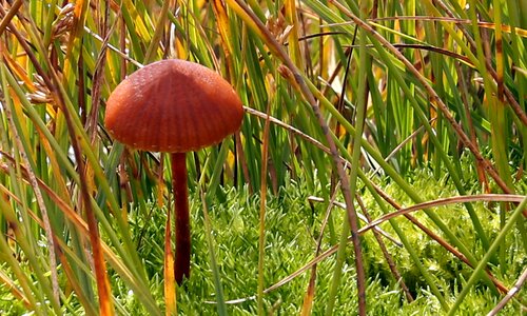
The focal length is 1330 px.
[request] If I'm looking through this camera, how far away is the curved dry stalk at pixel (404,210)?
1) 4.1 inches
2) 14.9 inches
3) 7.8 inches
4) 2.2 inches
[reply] 2)
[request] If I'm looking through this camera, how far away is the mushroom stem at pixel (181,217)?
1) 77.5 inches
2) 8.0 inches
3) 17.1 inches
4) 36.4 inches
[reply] 3)
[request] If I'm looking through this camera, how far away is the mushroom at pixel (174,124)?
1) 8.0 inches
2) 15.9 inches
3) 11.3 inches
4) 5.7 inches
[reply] 2)
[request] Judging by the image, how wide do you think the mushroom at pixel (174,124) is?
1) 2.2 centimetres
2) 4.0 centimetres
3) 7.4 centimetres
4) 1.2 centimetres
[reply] 2)
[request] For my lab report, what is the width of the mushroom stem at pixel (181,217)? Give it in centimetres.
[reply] 0.4 centimetres
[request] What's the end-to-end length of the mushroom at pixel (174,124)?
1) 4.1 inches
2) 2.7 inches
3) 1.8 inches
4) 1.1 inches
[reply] 2)
